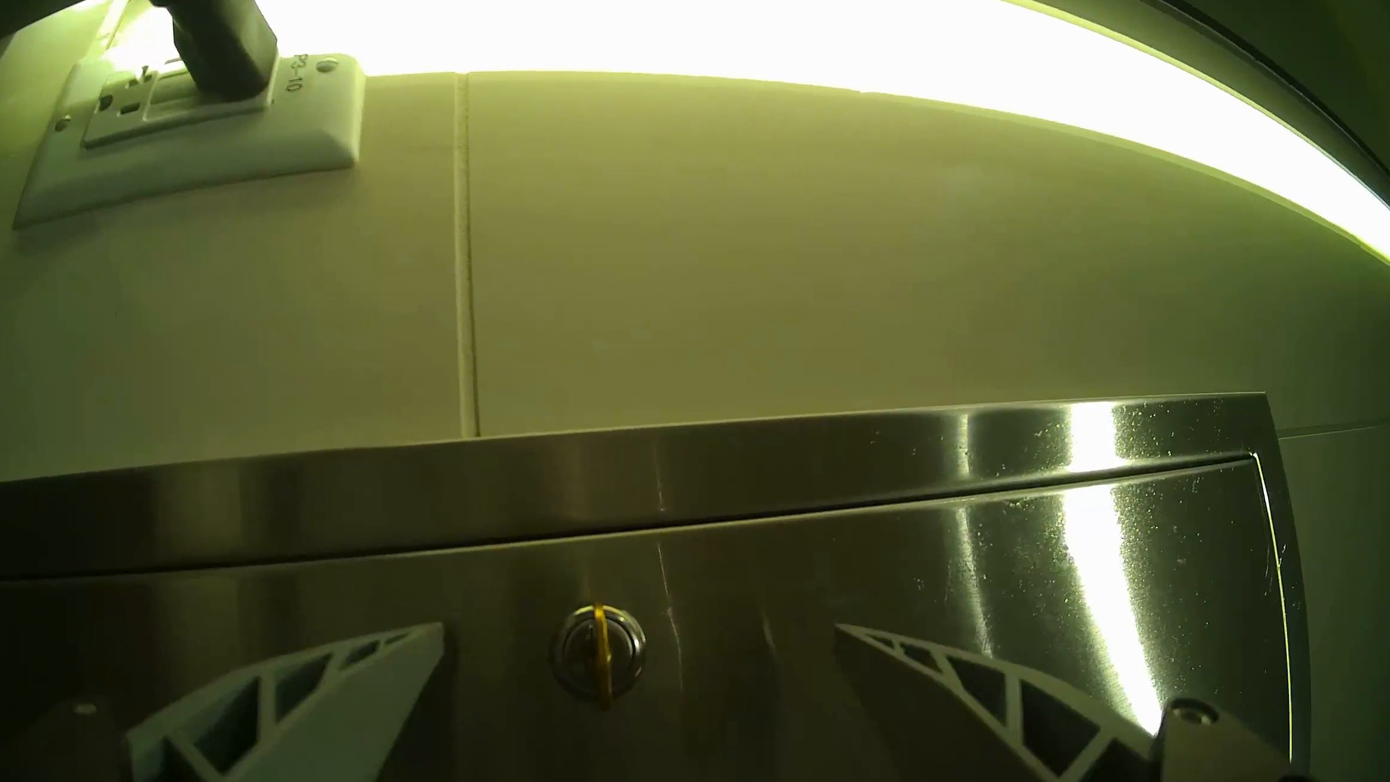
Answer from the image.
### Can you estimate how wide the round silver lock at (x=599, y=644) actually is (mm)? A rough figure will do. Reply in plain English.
22 millimeters

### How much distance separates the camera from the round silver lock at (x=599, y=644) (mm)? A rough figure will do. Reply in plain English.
It's about 134 millimeters away.

